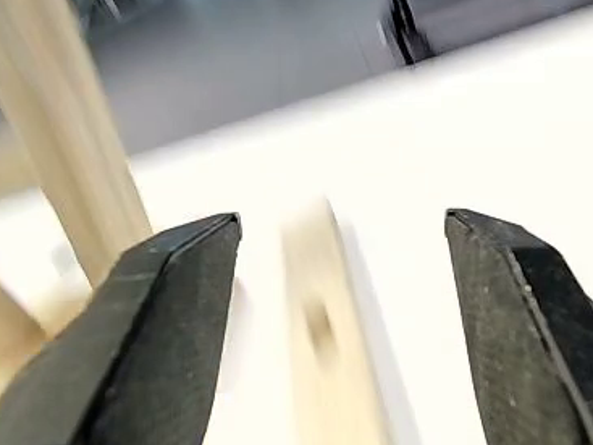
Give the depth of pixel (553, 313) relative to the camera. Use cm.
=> 6.1 centimeters
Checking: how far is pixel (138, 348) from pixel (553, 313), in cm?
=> 5.2 centimeters
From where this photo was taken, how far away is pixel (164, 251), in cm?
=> 7.8 centimeters
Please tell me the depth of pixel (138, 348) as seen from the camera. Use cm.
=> 6.3 centimeters
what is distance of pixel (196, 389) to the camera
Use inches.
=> 3.2 inches
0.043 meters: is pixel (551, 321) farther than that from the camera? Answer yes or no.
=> yes
